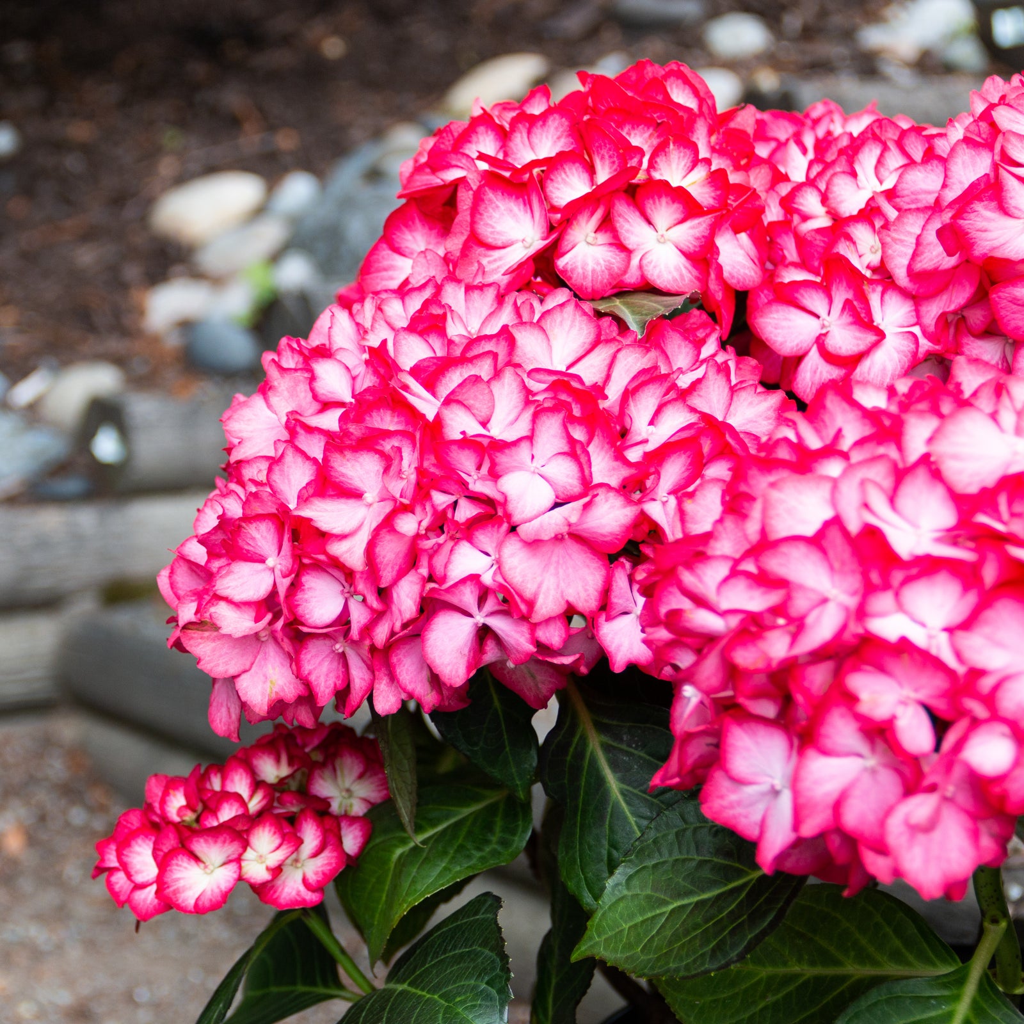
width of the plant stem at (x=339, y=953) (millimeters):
5
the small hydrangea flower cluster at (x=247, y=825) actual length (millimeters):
102
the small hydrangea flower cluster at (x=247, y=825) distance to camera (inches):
21.7
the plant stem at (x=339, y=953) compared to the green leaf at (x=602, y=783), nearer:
green leaf
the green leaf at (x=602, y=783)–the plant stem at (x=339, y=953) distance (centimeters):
15.9
